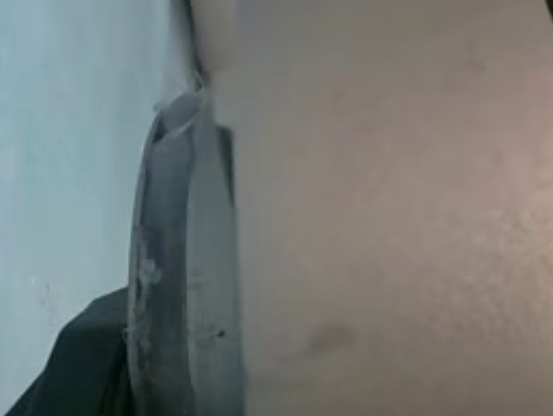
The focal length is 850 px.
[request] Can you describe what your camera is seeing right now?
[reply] The view is a blurry close-up, with a pale blue surface on the left and a large beige surface on the right. Between them is a worn, greyish strip-like piece with a rounded end, and a dark shape sits in the lower left corner.
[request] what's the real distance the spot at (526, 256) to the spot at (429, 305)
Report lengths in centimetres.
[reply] 0.9 centimeters
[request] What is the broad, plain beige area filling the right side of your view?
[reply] A flat, smooth-looking surface
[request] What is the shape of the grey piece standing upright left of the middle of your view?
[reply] Long and narrow, with a rounded top
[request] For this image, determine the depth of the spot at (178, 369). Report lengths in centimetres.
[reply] 7.2 centimeters
